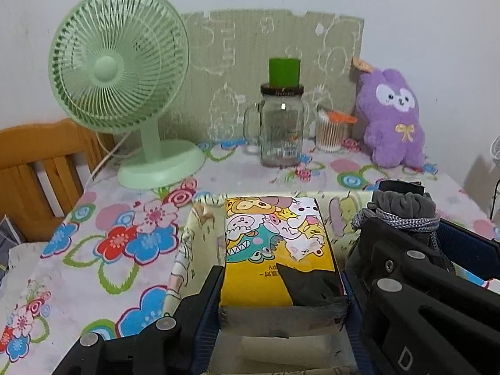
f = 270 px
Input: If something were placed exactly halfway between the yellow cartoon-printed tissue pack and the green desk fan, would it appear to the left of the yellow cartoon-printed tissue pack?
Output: Yes
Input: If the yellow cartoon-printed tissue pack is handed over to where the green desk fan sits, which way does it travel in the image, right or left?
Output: Left
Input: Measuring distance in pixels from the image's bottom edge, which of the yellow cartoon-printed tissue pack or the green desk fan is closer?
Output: The yellow cartoon-printed tissue pack
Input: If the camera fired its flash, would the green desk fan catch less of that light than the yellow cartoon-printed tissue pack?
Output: Yes
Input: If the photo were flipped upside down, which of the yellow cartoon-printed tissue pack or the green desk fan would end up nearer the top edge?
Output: The yellow cartoon-printed tissue pack
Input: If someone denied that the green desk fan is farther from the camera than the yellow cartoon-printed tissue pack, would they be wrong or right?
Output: Wrong
